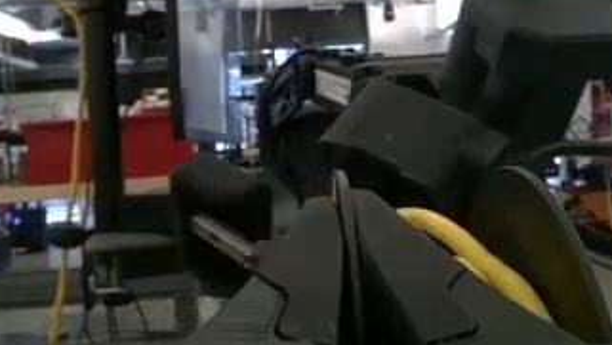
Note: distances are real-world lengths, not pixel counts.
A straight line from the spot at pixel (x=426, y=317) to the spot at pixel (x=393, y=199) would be 15 cm long.
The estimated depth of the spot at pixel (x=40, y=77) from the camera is 508 cm.
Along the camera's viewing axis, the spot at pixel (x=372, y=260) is 8 cm out.
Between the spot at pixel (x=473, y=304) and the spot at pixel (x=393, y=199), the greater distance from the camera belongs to the spot at pixel (x=393, y=199).
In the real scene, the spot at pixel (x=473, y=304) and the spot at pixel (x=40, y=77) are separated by 556 cm, point to point.
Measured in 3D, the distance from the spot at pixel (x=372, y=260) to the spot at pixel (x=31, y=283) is 217 cm.
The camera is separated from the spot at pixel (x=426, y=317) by 7 cm.
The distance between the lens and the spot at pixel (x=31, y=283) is 202 cm.
